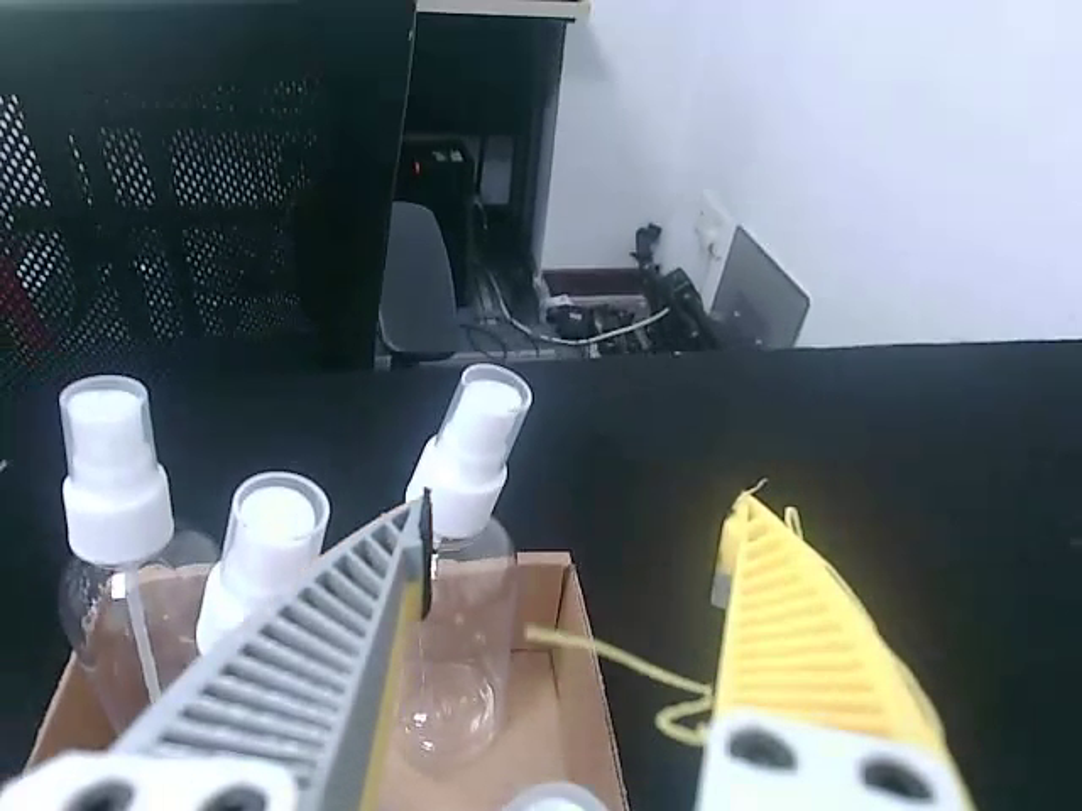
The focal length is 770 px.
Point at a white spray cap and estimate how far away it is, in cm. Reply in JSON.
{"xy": [119, 507], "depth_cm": 17.6}
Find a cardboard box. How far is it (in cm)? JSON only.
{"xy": [558, 734], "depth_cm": 27.3}
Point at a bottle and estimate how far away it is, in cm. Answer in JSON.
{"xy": [132, 578], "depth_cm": 18.7}
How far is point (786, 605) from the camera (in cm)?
10.1
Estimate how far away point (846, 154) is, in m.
1.115
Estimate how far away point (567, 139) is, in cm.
156.7
